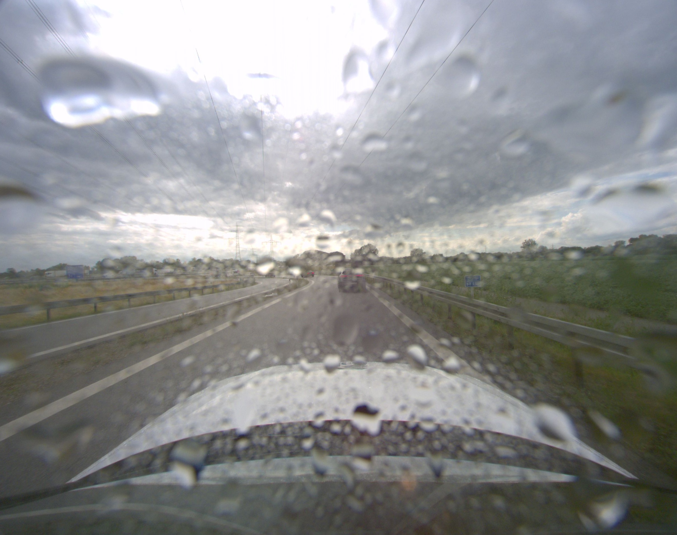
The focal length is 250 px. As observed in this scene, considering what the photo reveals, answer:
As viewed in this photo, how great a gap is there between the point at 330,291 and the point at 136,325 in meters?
10.0

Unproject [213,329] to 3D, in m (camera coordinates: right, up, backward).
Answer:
(-3.31, -1.59, -6.46)

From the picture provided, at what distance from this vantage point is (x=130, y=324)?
8.21 meters

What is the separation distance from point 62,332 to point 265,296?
8.72 m

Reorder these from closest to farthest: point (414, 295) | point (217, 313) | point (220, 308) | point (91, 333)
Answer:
point (91, 333) → point (217, 313) → point (220, 308) → point (414, 295)

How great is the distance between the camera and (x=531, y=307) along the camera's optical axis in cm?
1565

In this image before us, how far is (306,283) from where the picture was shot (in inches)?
1225

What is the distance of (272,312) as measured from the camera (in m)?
8.84

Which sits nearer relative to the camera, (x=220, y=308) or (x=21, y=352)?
(x=21, y=352)

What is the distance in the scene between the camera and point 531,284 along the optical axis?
26498 mm

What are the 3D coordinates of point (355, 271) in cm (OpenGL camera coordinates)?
(76, -32, -1558)

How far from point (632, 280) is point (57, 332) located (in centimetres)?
4850

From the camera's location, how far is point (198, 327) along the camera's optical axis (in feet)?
21.8

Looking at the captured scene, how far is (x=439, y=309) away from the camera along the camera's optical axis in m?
8.38

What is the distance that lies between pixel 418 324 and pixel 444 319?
1.08 meters

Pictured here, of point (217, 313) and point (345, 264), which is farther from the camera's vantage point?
point (345, 264)

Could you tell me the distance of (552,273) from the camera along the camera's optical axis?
44.8m

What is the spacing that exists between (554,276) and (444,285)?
3710cm

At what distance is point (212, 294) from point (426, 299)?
1860 cm

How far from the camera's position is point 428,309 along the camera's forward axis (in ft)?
29.0

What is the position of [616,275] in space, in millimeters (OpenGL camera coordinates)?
(39023, -1326, -36179)

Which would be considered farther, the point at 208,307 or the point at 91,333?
the point at 208,307

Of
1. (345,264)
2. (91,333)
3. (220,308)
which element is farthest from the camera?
(345,264)
